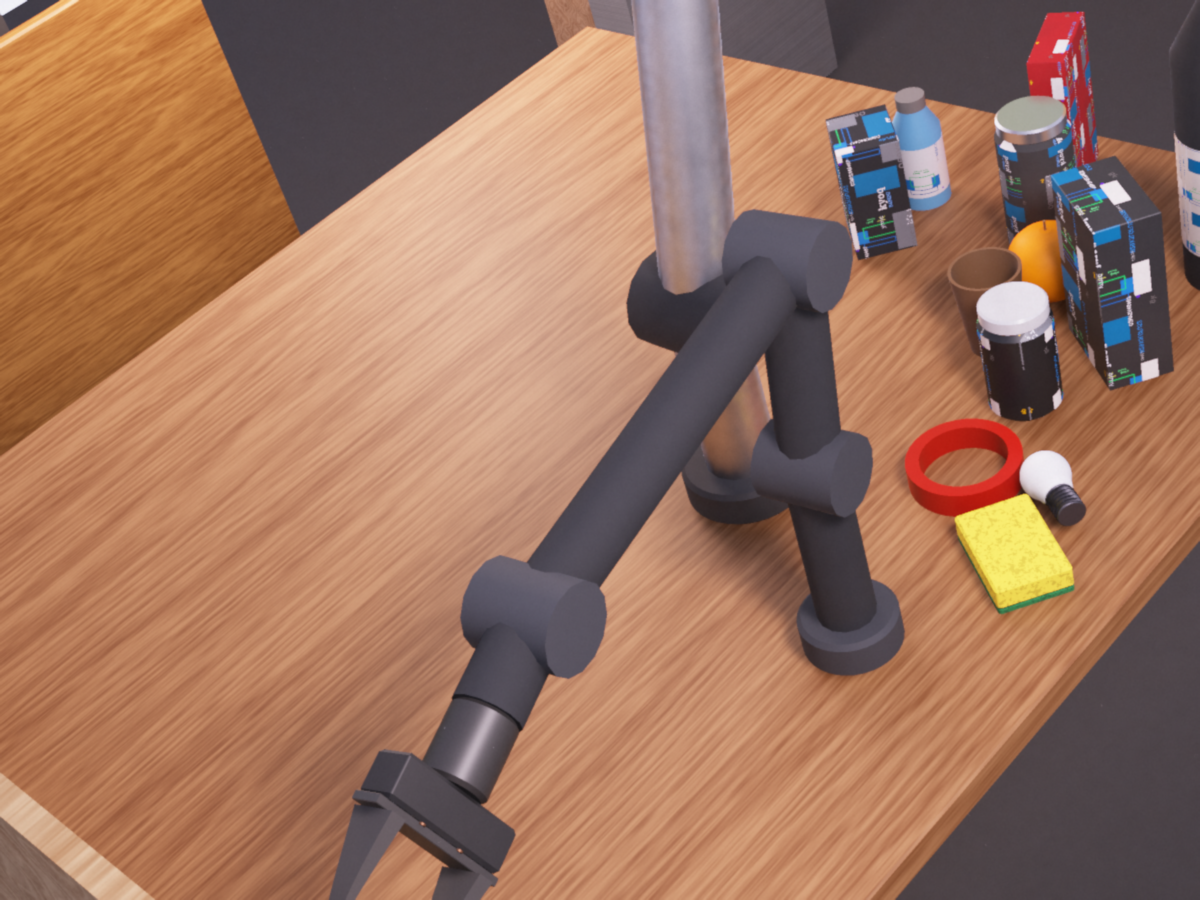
depth reading for the surface at x=455, y=254:
2.11 meters
distance from the box at x=1114, y=271 to the sponge at x=1014, y=554:
0.27 meters
camera range to the sponge at x=1014, y=554:
1.49 meters
the box at x=1114, y=271 vs the surface at x=795, y=87 nearer:
The box at x=1114, y=271
